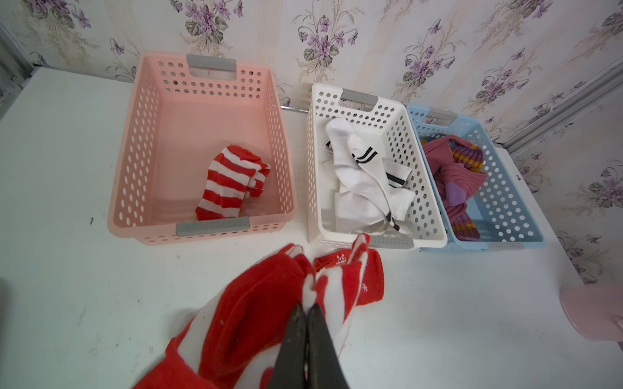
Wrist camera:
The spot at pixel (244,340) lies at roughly 104 mm from the camera.
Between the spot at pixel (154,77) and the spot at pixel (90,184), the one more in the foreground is the spot at pixel (90,184).
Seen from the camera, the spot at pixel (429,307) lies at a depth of 367 mm.
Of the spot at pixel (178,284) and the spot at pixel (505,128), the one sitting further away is the spot at pixel (505,128).
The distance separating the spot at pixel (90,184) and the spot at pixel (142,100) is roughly 138 mm.
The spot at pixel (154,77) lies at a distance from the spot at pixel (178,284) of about 323 mm.
